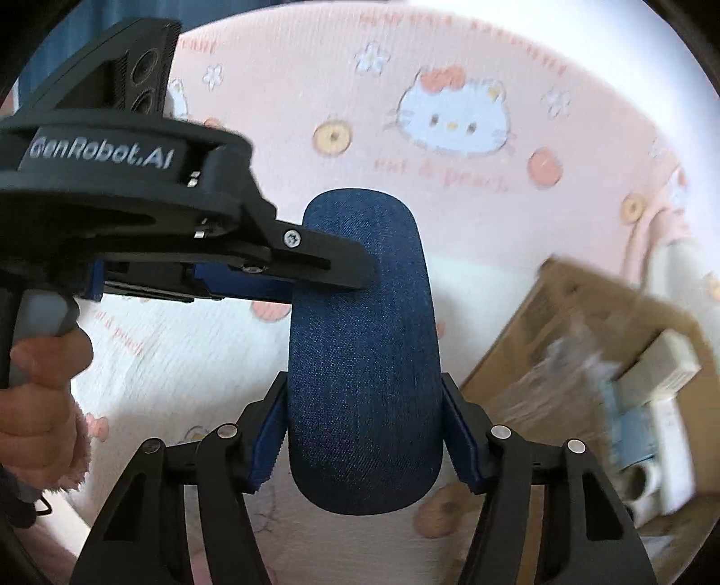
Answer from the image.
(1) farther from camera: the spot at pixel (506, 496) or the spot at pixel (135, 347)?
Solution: The spot at pixel (135, 347)
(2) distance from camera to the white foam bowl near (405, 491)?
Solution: I can't see the white foam bowl here.
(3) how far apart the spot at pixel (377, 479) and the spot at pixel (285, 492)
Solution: 230 millimeters
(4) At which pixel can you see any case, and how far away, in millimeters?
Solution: (365, 360), 99 millimeters
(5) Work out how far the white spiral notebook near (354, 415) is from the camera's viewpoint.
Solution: I don't see the white spiral notebook anywhere in the frame.
